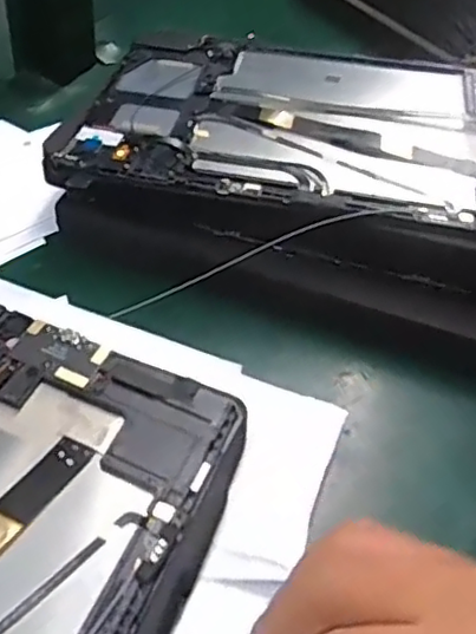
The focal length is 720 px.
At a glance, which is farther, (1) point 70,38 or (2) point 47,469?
(1) point 70,38

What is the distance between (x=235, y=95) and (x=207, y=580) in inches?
9.30

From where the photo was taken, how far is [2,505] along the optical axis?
25.2cm

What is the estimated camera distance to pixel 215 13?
212.5cm

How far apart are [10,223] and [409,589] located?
0.263 m

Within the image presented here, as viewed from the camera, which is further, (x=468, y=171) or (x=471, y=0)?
(x=471, y=0)

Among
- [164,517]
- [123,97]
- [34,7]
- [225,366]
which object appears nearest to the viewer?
[164,517]

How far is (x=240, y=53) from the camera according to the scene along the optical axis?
1.340 feet

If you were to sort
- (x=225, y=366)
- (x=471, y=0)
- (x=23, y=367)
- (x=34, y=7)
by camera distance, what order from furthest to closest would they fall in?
(x=471, y=0) > (x=34, y=7) > (x=225, y=366) > (x=23, y=367)

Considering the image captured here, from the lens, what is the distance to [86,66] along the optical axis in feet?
1.552

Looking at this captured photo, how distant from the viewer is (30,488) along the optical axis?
0.843 feet

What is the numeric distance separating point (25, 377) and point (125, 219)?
106mm

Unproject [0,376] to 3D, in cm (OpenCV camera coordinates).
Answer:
(-9.1, 2.2, 28.2)

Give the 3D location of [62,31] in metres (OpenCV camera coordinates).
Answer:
(-0.112, -0.181, 0.434)

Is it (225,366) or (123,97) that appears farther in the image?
(123,97)

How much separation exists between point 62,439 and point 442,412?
6.06 inches

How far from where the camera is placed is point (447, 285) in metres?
0.325

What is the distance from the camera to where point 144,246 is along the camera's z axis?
1.166 feet

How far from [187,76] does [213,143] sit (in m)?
0.063

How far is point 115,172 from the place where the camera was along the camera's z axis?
328mm

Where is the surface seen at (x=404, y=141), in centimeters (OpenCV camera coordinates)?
(8.4, -8.9, 35.6)

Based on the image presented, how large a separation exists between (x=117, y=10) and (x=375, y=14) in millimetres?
1962

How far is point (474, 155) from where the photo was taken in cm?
35.0
